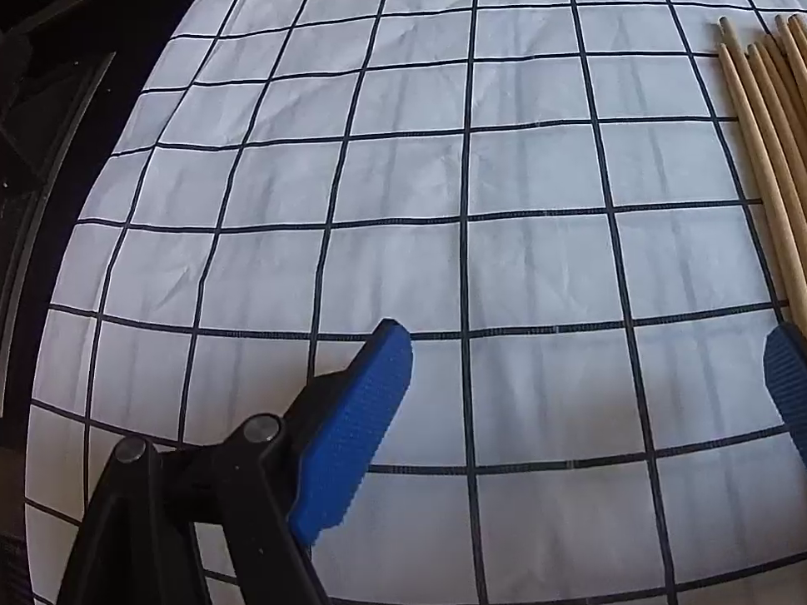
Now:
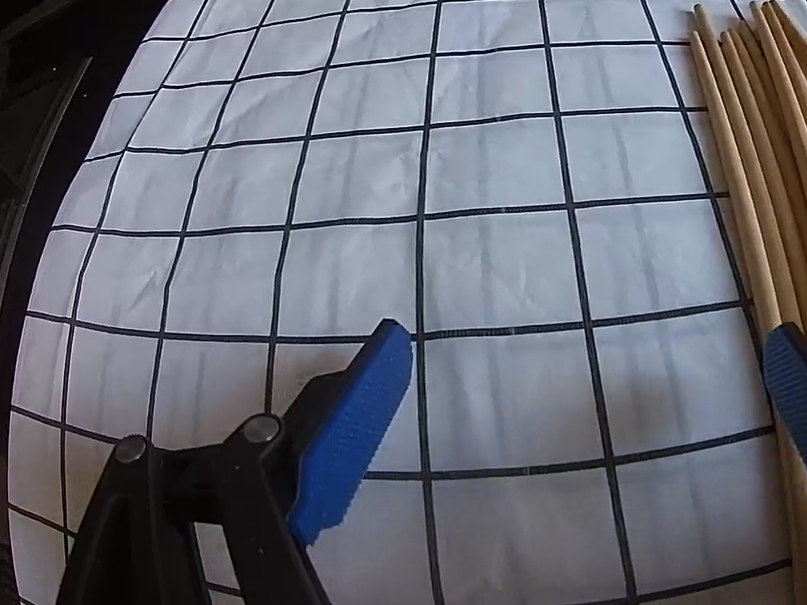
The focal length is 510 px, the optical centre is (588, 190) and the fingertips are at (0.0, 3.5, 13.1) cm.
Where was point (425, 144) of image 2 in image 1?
[466, 147]
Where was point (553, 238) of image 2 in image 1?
[594, 240]
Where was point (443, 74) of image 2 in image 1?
[481, 79]
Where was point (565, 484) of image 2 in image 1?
[606, 477]
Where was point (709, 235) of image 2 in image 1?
[743, 239]
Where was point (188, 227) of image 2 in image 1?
[223, 224]
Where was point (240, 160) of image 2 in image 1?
[276, 158]
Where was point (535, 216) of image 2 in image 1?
[576, 219]
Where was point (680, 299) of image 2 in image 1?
[715, 300]
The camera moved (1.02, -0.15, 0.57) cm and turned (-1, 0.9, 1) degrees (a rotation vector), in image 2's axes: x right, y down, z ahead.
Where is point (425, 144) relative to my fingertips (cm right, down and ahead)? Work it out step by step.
Match in image 1: (466, 147)
Lens distortion: too large to triangulate
Depth ~ 16.9 cm
Right of the camera ~ -5.6 cm
Down from the camera ~ -1.6 cm
Offset = (right, down, depth) - fingertips = (-5.6, -1.6, 16.9) - (0.0, 3.5, 13.1) = (-5.6, -5.1, 3.8) cm
Between the fingers? no
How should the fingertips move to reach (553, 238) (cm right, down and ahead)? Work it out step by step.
Match in image 1: (594, 240)
Lens distortion: small
With the camera's turn undone = (594, 240) rotated by (1, -0.9, -1) degrees = (587, 231)
Shift in x = 587 - 553 = 34 px
Pixels from centre = 587 - 588 = -1 px
Depth = (focal length * move right - pixels from centre * move ahead) / shift = (510 * 1.02 - (-1) * 0.57) / 34 = (520.2 - (-0.57)) / 34 = 520.77 / 34 = 15.3 cm
Right of the camera = (x - centre x) * depth / focal length = (553 - 588) * 15.3 / 510 = -1.1 cm
Down from the camera = (y - centre y) * depth / focal length = (238 - 190) * 15.3 / 510 = 1.4 cm
Offset = (right, down, depth) - fingertips = (-1.1, 1.4, 15.3) - (0.0, 3.5, 13.1) = (-1.1, -2.1, 2.2) cm
Between the fingers? no
